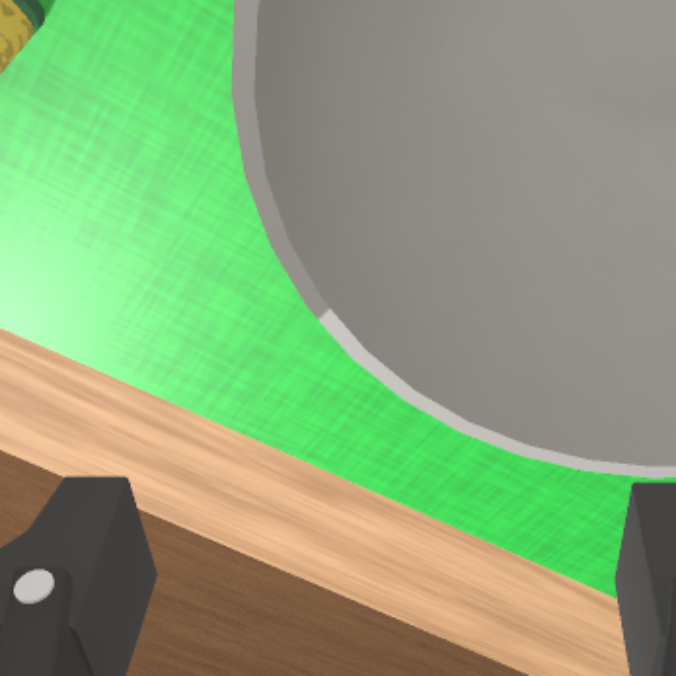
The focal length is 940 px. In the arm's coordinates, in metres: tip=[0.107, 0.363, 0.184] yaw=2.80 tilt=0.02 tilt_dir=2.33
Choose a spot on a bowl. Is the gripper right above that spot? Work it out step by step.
Bowl: at (665, 125)
Where the gripper would land: (400, 211)
Offset right in the image ≈ 0.054 m
Offset up in the image ≈ 0.022 m
Image right, in the arm's axes = (cos(yaw), sin(yaw)) = (cos(2.80), sin(2.80)) = (-0.942, 0.335)
Image up, in the arm's axes = (-sin(yaw), cos(yaw)) = (-0.335, -0.942)
Move = offset right × image right + offset up × image up = 0.054 × (-0.942, 0.335) + 0.022 × (-0.335, -0.942) = (-0.058, -0.003) m
New position = tip + move = (0.107, 0.363) + (-0.058, -0.003) = (0.049, 0.360) m
Distance to move = √((-0.058)² + (-0.003)²) = 0.058 m
Lined up (within 0.02 m)? 0.058 ≥ 0.02, so no
